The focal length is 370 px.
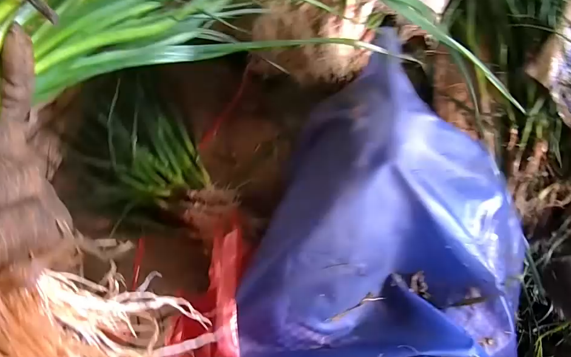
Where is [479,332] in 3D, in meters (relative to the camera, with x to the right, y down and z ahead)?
(0.193, 0.146, 0.309)

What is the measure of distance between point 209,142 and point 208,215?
7.65 inches

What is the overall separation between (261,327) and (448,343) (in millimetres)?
174

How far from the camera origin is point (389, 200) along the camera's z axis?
27.7cm

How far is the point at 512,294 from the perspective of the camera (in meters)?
0.35

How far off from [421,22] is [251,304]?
27.2 centimetres

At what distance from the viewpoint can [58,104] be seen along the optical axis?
0.91 metres

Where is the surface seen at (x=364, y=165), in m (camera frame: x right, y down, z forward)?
(0.057, -0.010, 0.267)

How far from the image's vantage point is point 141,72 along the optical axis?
0.81 m

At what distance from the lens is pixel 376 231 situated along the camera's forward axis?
29.1 cm

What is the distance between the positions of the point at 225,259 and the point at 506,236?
0.956ft

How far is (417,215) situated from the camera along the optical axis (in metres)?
0.29

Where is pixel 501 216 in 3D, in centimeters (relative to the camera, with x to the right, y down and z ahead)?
(22.2, 3.2, 33.6)

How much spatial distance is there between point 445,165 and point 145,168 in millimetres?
636

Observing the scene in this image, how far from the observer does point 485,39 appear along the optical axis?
0.50m

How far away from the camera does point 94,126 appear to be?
0.80 m

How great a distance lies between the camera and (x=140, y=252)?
0.81m
